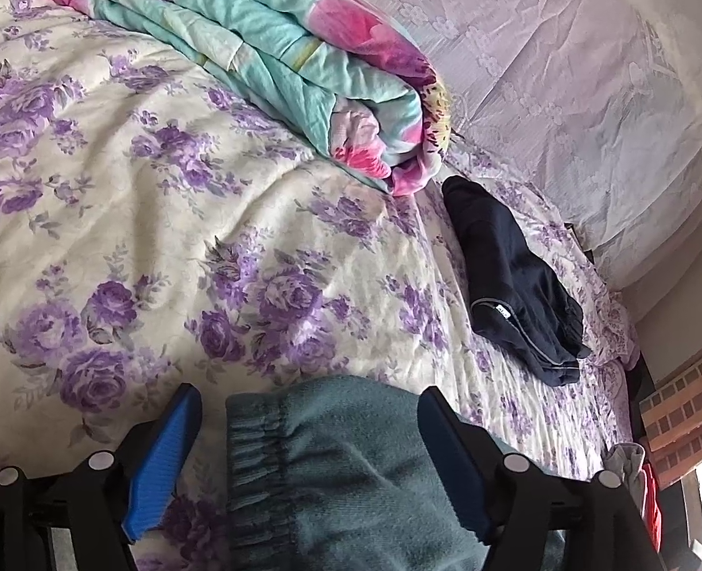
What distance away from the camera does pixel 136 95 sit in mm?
140

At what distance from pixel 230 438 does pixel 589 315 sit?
2.964 ft

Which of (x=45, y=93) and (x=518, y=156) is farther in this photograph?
(x=518, y=156)

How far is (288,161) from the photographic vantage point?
0.20 meters

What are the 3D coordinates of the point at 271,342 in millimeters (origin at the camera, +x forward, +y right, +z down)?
(123, -28, 20)

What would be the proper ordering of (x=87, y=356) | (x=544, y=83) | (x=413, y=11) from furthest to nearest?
(x=544, y=83)
(x=413, y=11)
(x=87, y=356)

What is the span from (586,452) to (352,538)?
503 mm

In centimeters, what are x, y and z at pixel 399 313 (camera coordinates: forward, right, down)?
(18.4, 2.6, 1.4)

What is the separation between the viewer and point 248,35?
0.660 feet

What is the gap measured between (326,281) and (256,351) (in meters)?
0.05

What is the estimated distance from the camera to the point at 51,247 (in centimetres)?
8.2

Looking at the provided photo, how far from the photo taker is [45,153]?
0.09m

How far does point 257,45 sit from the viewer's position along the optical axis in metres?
0.21

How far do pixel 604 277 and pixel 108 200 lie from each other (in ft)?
3.38

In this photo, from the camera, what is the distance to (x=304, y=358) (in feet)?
0.42

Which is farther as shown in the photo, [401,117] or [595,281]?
[595,281]

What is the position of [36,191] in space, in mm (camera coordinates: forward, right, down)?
(84, -109, -36)

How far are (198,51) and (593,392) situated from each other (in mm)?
872

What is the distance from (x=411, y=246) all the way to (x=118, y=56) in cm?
22.6

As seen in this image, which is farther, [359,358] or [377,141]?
[377,141]

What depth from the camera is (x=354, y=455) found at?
10.8 cm

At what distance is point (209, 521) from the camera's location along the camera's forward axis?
7.5 cm

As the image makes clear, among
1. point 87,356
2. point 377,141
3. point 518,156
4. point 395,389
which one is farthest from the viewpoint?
point 518,156
